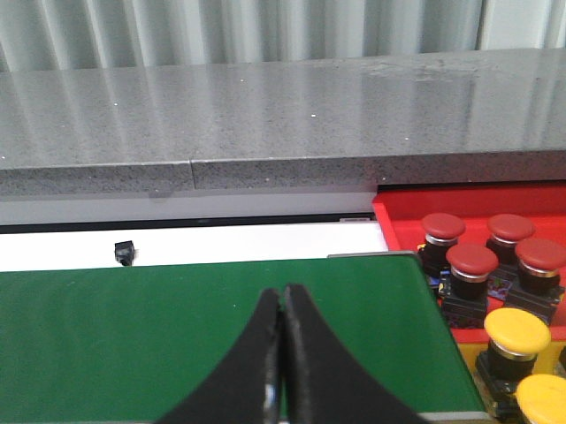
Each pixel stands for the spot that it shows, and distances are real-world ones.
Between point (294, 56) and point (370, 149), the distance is 620 millimeters.
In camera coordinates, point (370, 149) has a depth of 512 millimeters.
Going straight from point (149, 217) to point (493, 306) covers 409 millimeters.
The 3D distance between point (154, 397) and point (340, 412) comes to 231 millimeters.
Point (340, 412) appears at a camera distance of 62 millimeters.
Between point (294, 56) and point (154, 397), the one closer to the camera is point (154, 397).
